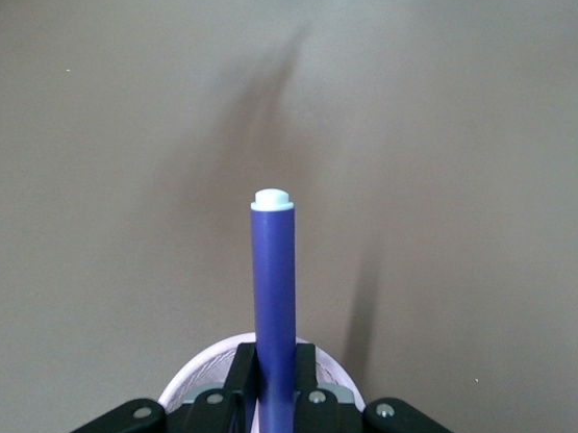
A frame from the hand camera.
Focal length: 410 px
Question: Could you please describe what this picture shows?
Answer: The picture shows a blue-purple marker with a pale tip held between black gripper fingers, with a pale round-rimmed object behind them and a greyish surface marked by soft shadows.

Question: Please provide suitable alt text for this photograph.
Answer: A black gripper holds a blue-purple marker upright above a plain grey surface.

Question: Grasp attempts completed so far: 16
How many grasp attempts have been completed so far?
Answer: 16 grasp attempts

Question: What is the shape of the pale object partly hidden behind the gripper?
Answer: It has a rounded, circular rim.

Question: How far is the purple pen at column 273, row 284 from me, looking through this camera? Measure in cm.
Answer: approx. 13.6 centimetres

